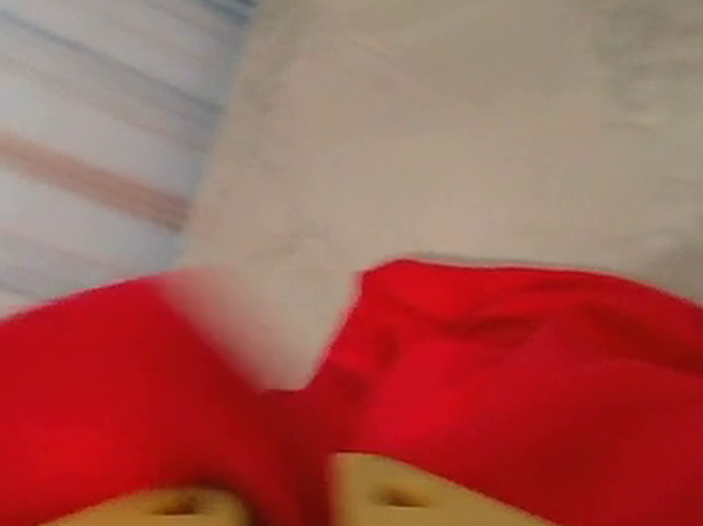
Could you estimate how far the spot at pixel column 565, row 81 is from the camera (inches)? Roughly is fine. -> Roughly 17 in.
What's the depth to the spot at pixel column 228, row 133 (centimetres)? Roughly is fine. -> Roughly 76 cm.
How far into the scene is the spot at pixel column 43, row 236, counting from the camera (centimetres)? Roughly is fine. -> I'd say 76 cm.
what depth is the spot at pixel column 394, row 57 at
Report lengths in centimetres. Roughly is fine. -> Approximately 56 cm.
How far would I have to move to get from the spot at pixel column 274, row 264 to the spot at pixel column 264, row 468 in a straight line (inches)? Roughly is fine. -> Close to 21 in.
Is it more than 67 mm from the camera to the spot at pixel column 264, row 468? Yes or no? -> Yes
